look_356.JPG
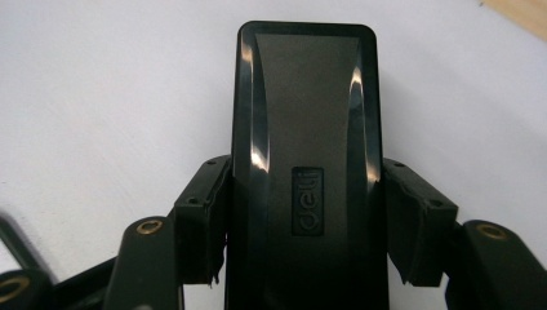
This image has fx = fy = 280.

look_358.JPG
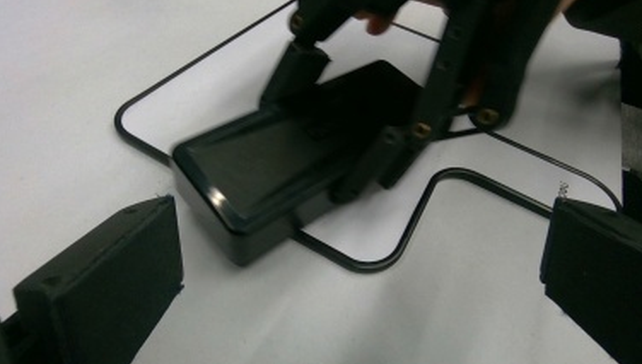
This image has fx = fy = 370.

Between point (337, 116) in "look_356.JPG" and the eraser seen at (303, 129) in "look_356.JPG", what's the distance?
approx. 10 mm
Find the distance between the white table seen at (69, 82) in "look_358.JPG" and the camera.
approx. 214 mm
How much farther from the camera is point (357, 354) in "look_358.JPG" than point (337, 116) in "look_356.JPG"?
55 mm
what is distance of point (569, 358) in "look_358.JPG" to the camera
approx. 143 mm
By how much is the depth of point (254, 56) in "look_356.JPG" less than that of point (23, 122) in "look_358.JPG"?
108 mm
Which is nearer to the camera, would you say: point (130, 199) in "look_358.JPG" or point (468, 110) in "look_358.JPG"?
point (468, 110) in "look_358.JPG"
